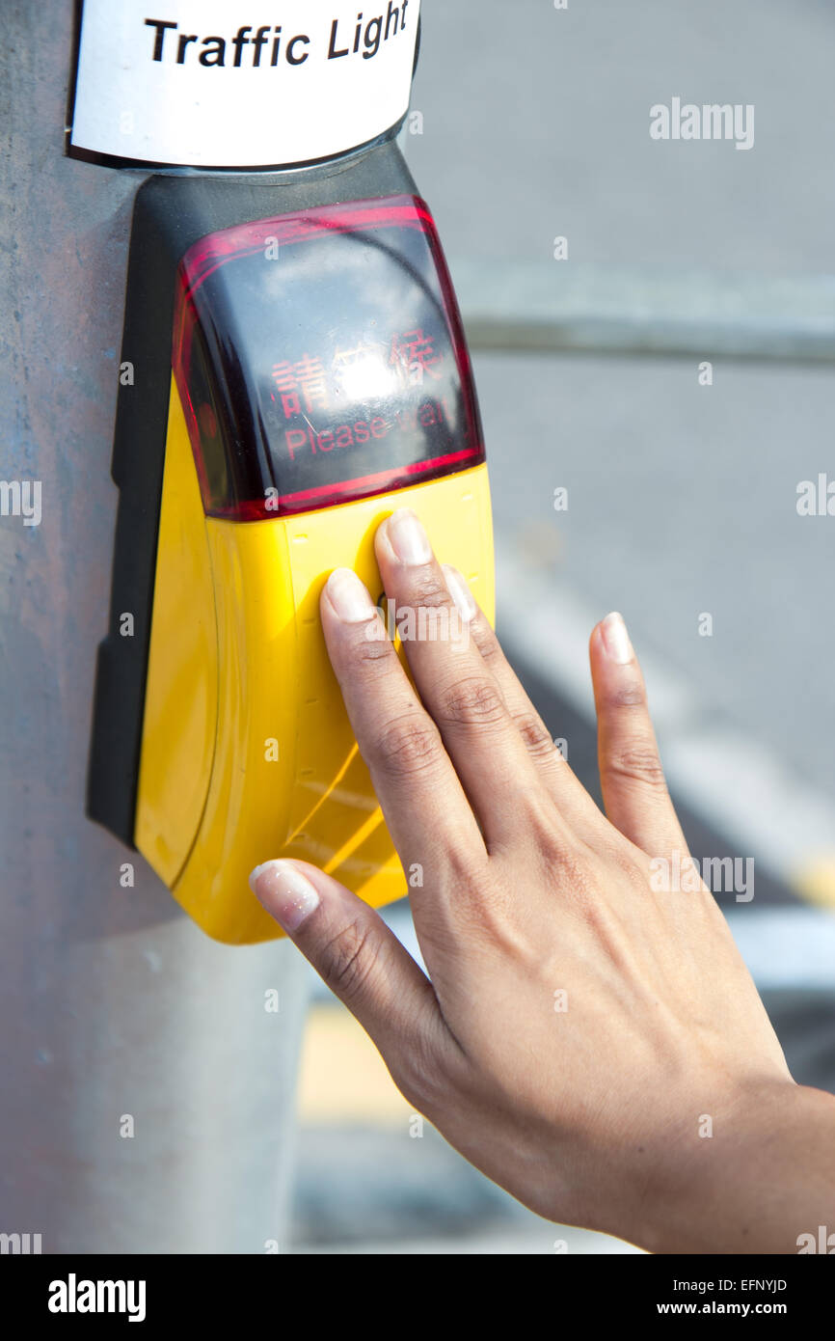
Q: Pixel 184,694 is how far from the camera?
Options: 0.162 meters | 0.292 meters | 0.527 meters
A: 0.527 meters
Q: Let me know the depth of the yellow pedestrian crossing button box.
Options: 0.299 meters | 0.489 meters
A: 0.489 meters
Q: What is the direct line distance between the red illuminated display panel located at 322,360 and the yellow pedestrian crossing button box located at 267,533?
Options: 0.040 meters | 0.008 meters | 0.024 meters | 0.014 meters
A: 0.040 meters
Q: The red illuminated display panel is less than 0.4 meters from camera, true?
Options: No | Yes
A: No
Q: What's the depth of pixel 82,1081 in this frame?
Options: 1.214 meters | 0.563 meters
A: 0.563 meters
